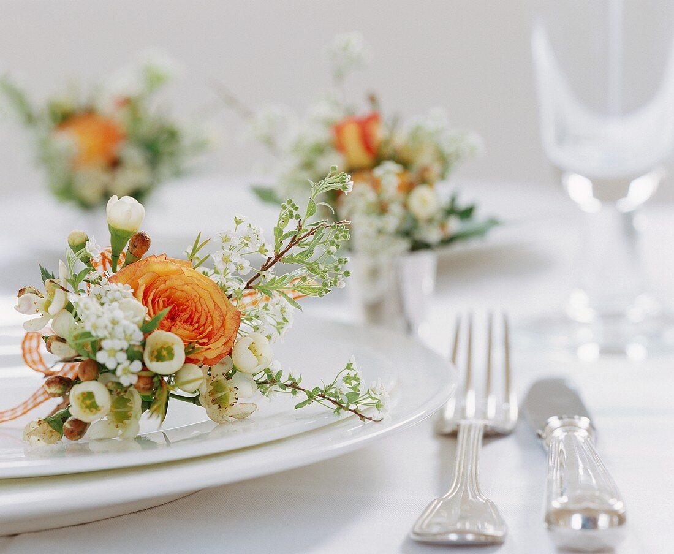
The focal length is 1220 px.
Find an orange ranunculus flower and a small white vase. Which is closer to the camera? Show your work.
Orange ranunculus flower: pixel (185, 304), depth ≈ 37.6 cm
Small white vase: pixel (393, 290), depth ≈ 57.7 cm
Compare the depths: 37.6 < 57.7
Closer to the camera: orange ranunculus flower
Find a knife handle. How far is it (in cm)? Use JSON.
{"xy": [580, 488], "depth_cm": 34.6}
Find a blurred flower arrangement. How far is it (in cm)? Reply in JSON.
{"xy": [371, 162], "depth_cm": 58.0}
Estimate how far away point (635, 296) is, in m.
0.612
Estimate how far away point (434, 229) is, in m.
0.562
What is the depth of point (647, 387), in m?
0.496
